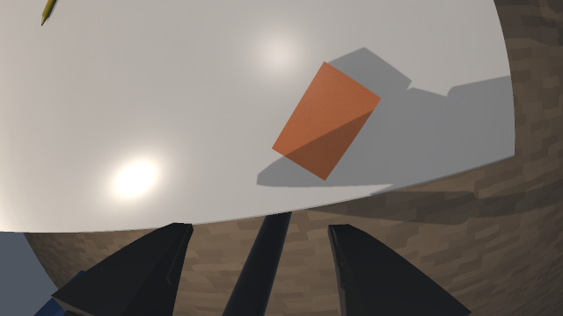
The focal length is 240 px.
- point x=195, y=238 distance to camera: 1.193 m
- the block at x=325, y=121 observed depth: 0.089 m
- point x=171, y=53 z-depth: 0.104 m
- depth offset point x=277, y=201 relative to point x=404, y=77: 0.028 m
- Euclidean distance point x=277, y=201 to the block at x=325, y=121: 0.050 m
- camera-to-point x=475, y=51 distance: 0.079 m
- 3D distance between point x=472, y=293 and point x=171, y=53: 1.854 m
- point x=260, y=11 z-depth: 0.092 m
